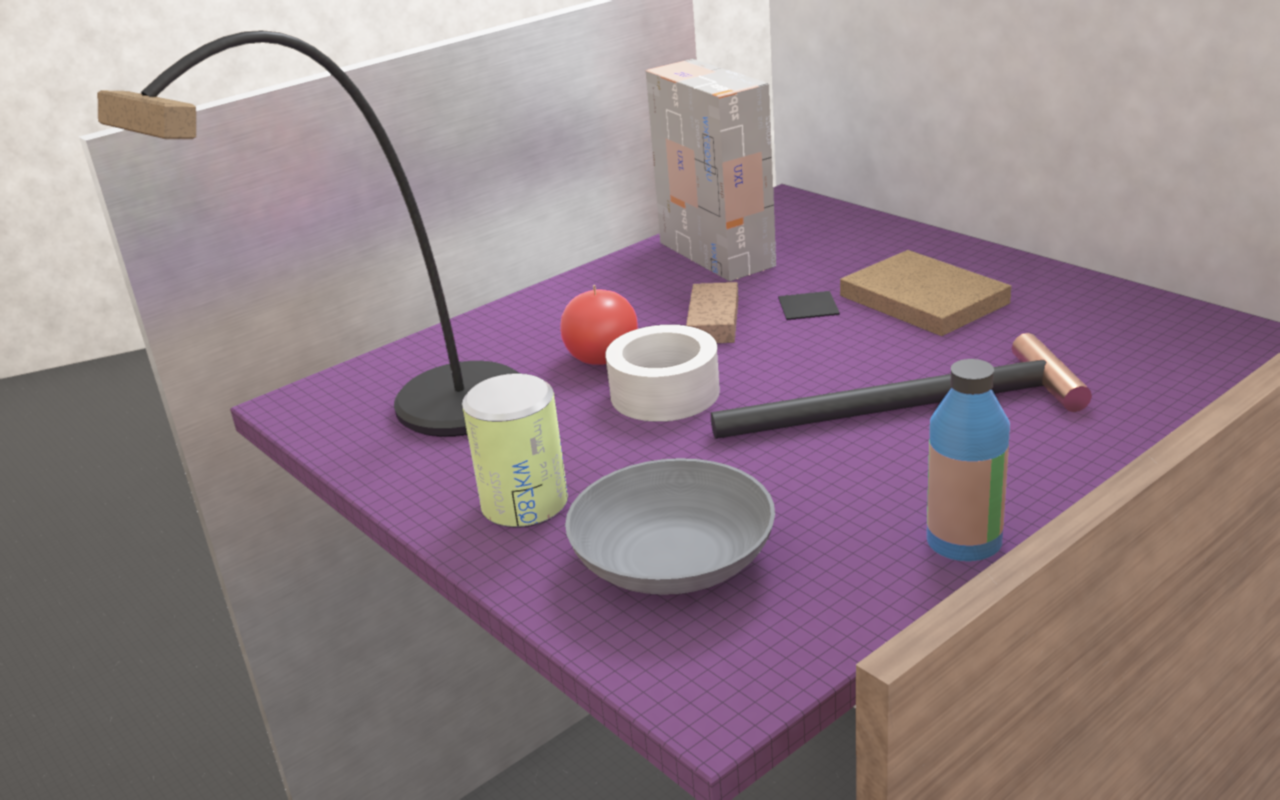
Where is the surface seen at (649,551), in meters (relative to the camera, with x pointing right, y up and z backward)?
(0.008, -0.120, -0.988)

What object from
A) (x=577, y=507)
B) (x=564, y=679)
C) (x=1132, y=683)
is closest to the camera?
(x=1132, y=683)

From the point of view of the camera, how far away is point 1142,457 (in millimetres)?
730

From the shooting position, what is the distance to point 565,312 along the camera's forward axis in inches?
49.62

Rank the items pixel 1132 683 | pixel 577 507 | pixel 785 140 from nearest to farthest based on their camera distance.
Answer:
pixel 1132 683, pixel 577 507, pixel 785 140

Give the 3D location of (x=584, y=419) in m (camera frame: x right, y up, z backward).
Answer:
(-0.053, -0.019, -1.187)

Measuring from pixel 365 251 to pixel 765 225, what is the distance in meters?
0.487

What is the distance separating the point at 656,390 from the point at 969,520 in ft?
1.108

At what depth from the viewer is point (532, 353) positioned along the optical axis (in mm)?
1319

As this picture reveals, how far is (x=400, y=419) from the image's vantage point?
119.9 centimetres

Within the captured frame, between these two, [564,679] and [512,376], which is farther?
[512,376]

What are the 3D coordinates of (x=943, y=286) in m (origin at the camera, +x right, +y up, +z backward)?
(0.322, 0.120, -1.323)

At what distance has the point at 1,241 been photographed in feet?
10.727

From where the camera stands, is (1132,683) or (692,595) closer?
(1132,683)

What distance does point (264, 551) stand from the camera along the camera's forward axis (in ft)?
5.136

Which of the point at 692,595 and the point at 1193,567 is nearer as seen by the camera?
the point at 1193,567

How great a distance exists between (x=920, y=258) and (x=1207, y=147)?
30.9cm

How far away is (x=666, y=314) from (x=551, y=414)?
1.285 ft

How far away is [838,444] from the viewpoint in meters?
1.109

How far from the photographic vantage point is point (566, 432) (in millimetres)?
1169

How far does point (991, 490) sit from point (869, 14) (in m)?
0.766

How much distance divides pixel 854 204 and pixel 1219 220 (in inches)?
18.93

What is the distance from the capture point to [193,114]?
0.883 m
